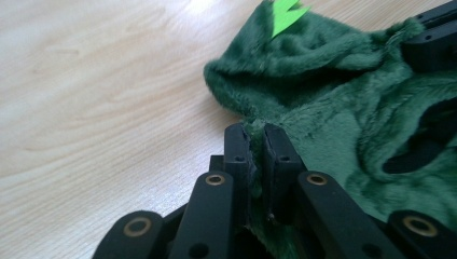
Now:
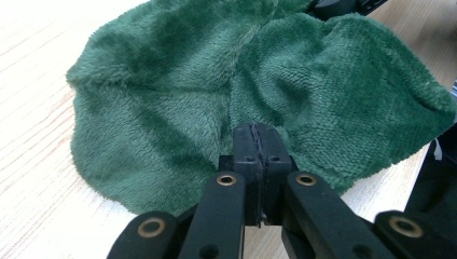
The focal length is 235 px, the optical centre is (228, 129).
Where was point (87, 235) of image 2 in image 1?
out of view
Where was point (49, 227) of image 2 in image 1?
out of view
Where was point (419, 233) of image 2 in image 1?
on the gripper
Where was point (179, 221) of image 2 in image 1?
on the gripper
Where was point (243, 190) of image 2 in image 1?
on the gripper
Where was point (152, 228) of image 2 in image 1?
on the gripper
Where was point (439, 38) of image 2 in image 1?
out of view
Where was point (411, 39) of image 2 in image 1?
out of view
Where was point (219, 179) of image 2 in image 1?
on the gripper
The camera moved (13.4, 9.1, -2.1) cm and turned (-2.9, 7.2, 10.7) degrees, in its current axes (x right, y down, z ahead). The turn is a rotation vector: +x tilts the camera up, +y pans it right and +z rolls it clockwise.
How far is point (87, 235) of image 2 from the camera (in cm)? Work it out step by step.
Match in image 1: out of view, so can't triangulate
Estimated depth ≈ 12.0 cm
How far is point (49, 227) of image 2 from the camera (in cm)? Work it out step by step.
Match in image 1: out of view, so can't triangulate
Estimated depth ≈ 11.9 cm
